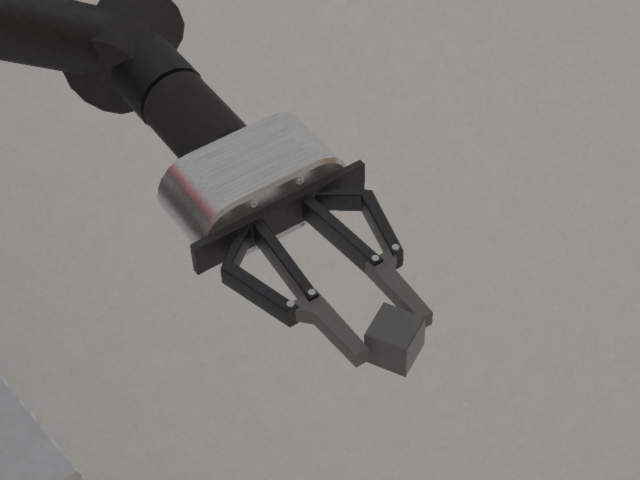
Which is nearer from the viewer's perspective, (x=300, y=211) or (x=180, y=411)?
(x=300, y=211)

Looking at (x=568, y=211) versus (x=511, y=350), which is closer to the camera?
(x=511, y=350)

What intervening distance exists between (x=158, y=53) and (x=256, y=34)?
1.421 metres

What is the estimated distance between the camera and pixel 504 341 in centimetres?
174.6

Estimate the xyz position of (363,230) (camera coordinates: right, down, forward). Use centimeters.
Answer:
(6.8, -1.5, 190.1)

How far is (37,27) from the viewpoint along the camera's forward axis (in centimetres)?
81.5

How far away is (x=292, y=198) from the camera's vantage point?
763 mm

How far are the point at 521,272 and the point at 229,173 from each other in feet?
3.728

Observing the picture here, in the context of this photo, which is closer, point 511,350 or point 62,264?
point 511,350

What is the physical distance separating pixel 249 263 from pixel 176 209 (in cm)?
110.0

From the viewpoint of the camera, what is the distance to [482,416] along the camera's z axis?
5.449 feet

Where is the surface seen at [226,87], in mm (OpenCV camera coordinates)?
(-164, -267, 2141)

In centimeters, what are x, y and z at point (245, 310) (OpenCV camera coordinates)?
(-11.0, 10.4, 179.8)

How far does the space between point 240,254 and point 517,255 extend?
116.4cm

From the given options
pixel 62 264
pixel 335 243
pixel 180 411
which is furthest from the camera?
pixel 62 264

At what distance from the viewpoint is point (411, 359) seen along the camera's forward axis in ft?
2.289

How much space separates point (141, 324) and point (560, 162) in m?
0.728

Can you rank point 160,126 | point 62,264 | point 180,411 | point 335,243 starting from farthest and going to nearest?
1. point 62,264
2. point 180,411
3. point 160,126
4. point 335,243

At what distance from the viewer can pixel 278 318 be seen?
720 mm

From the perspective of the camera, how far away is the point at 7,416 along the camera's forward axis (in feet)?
2.802

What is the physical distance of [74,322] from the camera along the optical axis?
5.876 feet

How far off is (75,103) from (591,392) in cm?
101.5

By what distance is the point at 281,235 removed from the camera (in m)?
0.788
